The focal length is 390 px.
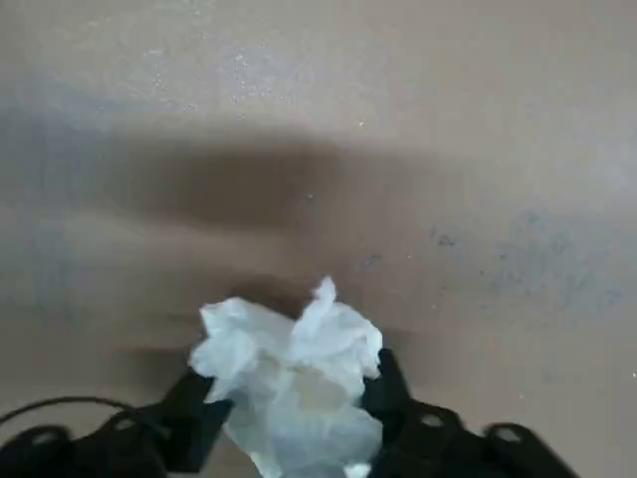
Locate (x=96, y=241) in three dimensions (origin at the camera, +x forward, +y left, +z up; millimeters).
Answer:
(141, 83, 1)

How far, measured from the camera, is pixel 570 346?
0.615 ft

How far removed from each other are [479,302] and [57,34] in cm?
18.8

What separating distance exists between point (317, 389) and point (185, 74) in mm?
113

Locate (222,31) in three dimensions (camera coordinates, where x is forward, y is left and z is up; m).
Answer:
(0.128, 0.033, 0.071)

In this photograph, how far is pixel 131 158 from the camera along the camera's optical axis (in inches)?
5.33

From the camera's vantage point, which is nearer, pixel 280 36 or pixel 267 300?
pixel 280 36

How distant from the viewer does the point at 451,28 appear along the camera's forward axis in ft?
0.456

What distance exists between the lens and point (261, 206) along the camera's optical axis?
0.483ft

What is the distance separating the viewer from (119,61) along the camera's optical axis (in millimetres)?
126

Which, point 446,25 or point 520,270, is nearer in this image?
point 446,25

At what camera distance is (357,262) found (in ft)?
0.522

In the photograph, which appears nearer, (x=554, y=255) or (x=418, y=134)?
(x=418, y=134)

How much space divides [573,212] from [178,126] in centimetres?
16.6

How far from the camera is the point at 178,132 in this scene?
0.135 metres

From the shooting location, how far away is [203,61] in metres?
0.130

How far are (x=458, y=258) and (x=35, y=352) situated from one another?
6.89 inches
